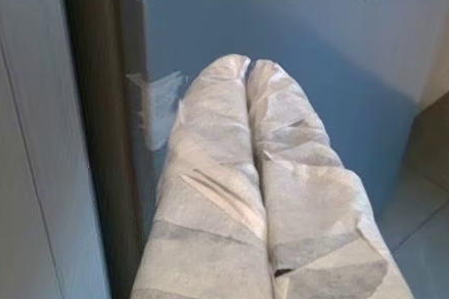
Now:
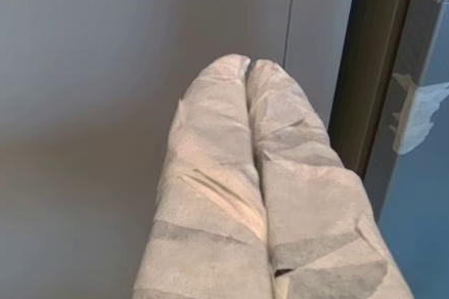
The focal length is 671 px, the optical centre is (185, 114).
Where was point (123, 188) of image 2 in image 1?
out of view
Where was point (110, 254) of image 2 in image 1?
out of view
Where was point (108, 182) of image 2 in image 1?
out of view
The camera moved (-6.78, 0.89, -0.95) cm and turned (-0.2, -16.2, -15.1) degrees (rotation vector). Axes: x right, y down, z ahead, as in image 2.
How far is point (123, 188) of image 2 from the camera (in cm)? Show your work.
In image 1: out of view, so can't triangulate
Depth by eye ≈ 71.8 cm
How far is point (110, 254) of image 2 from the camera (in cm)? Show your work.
In image 1: out of view, so can't triangulate
Depth by eye ≈ 78.8 cm
